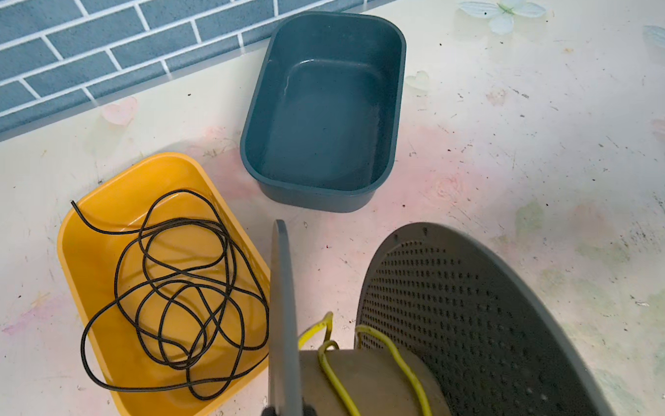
<question>What's the depth to point (277, 299) (millimeters)?</question>
<answer>around 101 mm</answer>
<question>Could you estimate how far point (101, 129) is from the camera (millimeters)?</question>
<answer>around 436 mm</answer>
<question>closest to cam between point (182, 119) and the cardboard core @ (379, 407)?</question>
<answer>the cardboard core @ (379, 407)</answer>
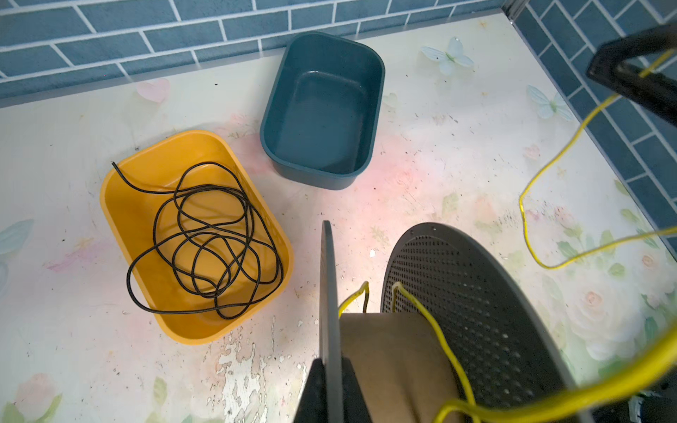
<question>What's the depth to point (302, 111) (millimeters)?</question>
<answer>around 428 mm</answer>
<question>Could you estimate how far point (540, 313) is from the camera (millimeters)?</question>
<answer>around 383 mm</answer>
<question>closest to cam between point (406, 360) and the blue tub @ (315, 175)?</question>
<answer>point (406, 360)</answer>
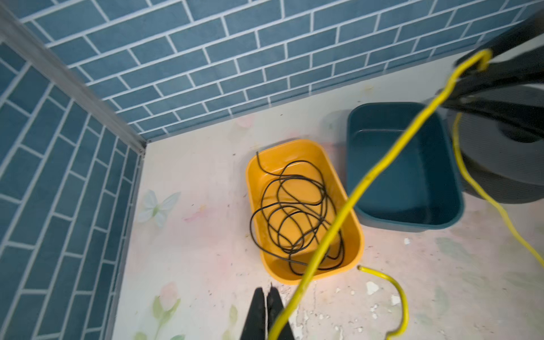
<question>What's the depth to point (99, 212) (millimeters)?</question>
<answer>around 458 mm</answer>
<question>Could you estimate how far point (211, 22) is from the camera (millimeters)?</question>
<answer>around 401 mm</answer>
<question>closest to cam between point (169, 152) and point (435, 288)?</question>
<answer>point (435, 288)</answer>
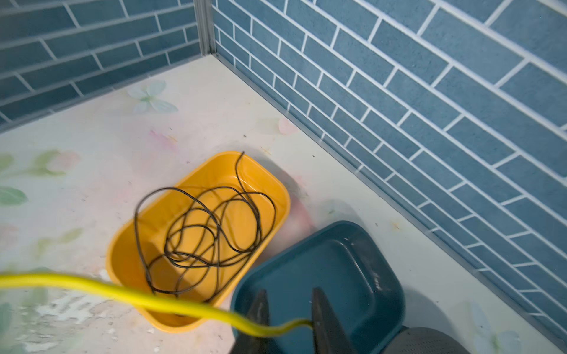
<question>What's the depth to the blue bin @ (383, 276) (millimeters)?</question>
<answer>around 337 mm</answer>
<question>Could you estimate how far point (420, 209) is from the camera (millimeters)?</question>
<answer>around 465 mm</answer>
<question>closest to cam between point (425, 96) and point (440, 257)?</question>
<answer>point (425, 96)</answer>
